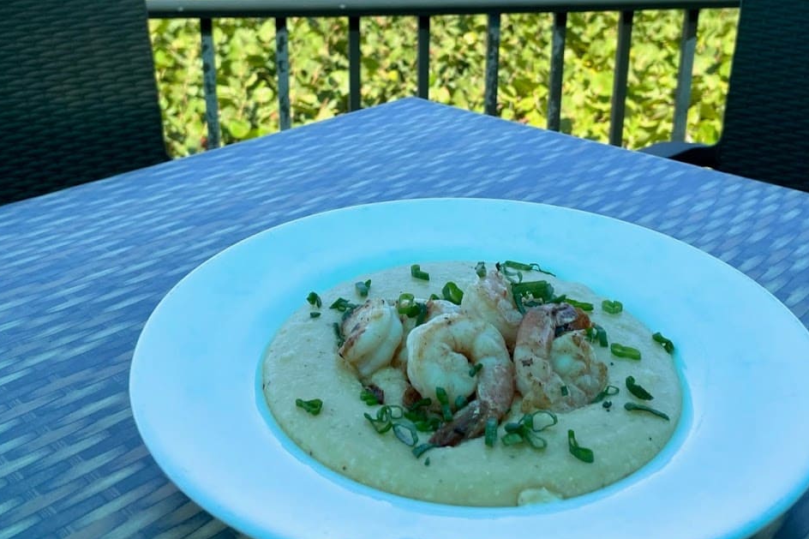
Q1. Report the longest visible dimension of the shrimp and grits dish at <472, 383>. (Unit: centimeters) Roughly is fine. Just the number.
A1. 18

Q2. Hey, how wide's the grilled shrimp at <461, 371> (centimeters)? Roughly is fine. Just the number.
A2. 4

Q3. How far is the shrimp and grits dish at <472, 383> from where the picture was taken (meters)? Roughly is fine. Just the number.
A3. 0.45

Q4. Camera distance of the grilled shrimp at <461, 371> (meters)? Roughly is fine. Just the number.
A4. 0.45

